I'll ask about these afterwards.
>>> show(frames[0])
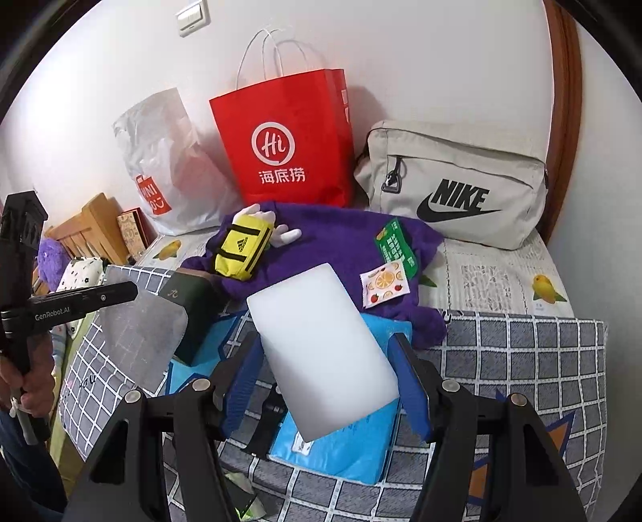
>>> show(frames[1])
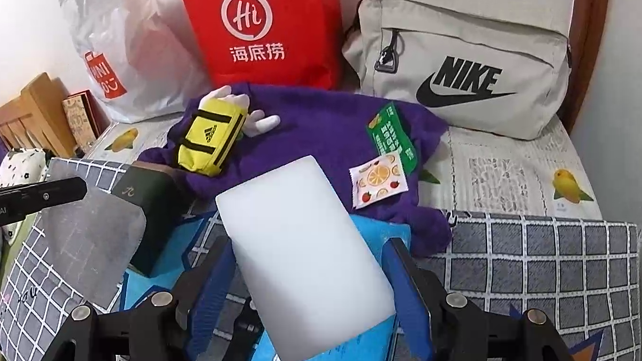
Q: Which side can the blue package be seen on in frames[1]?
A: left
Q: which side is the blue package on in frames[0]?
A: left
